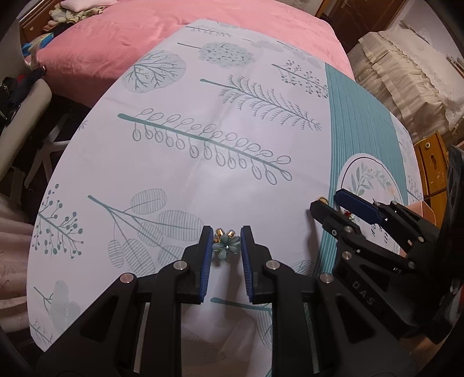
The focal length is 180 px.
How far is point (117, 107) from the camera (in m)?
0.161
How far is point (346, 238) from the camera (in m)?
0.101
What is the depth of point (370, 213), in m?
0.125
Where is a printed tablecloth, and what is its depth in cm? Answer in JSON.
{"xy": [220, 151], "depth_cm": 16.3}
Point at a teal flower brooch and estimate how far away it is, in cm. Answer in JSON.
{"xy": [225, 244], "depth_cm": 13.0}
